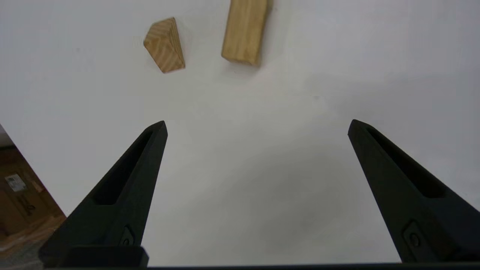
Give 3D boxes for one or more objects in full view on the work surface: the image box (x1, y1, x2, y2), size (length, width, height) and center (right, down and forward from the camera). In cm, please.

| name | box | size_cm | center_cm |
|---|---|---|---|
| triangular wooden block | [144, 17, 185, 73] | [4.5, 2.6, 2.4] | [-6.8, -8.3, 22.3] |

